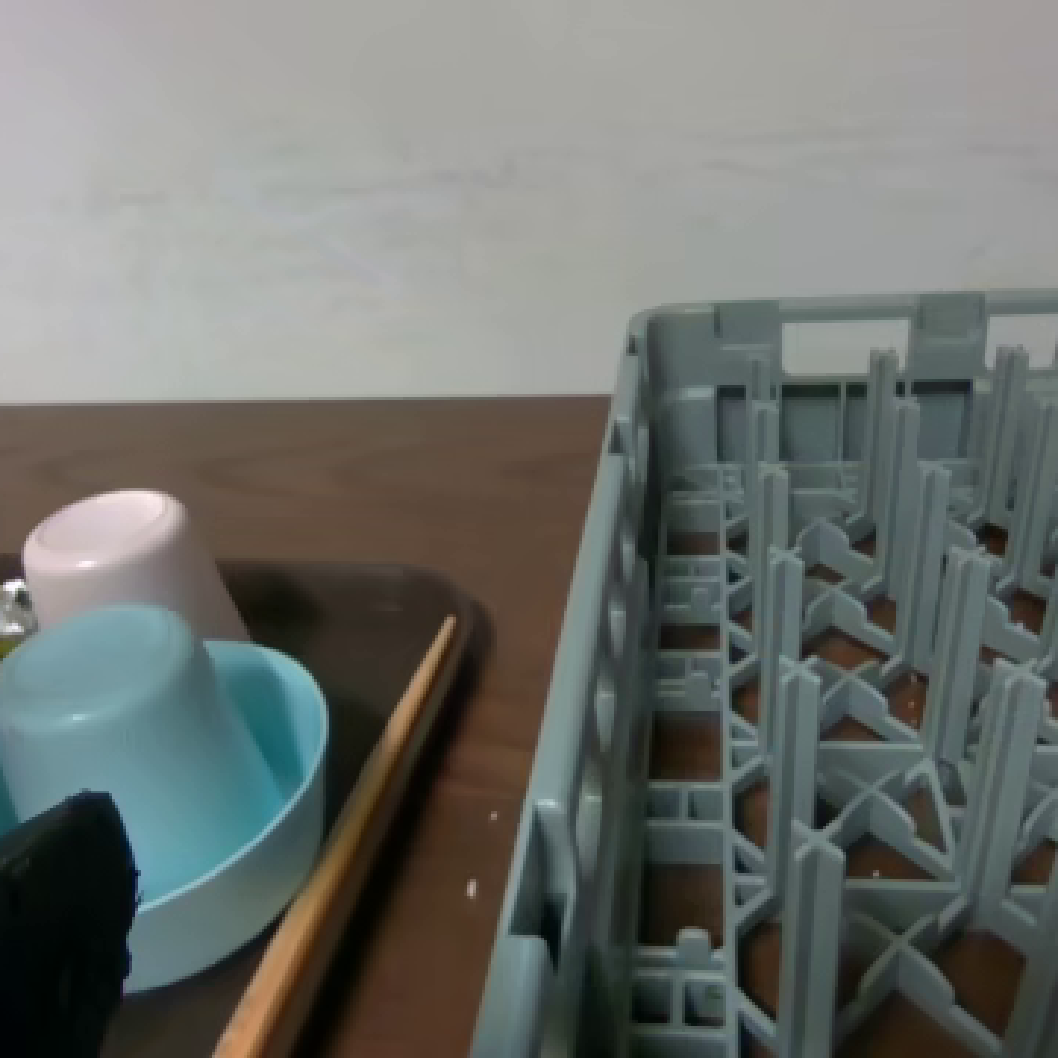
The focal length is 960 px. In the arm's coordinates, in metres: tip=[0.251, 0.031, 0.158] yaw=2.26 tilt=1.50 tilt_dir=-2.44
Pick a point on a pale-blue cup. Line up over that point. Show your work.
Pale-blue cup: at (133, 747)
Spot straight below the gripper: below the picture
Offset right in the picture ≈ -0.127 m
Offset up in the picture ≈ 0.120 m
Picture right, in the arm's axes = (cos(yaw), sin(yaw)) = (cos(2.26), sin(2.26)) = (-0.636, 0.772)
Picture up, in the arm's axes = (-sin(yaw), cos(yaw)) = (-0.772, -0.636)
Move = offset right · picture right + offset up · picture up = -0.127 · (-0.636, 0.772) + 0.120 · (-0.772, -0.636) = (-0.012, -0.174) m
Target = tip + move = (0.251, 0.031) + (-0.012, -0.174) = (0.239, -0.143) m
Distance to move = √((-0.012)² + (-0.174)²) = 0.174 m
Lined up before moving (within 0.02 m)? 0.174 ≥ 0.02, so no
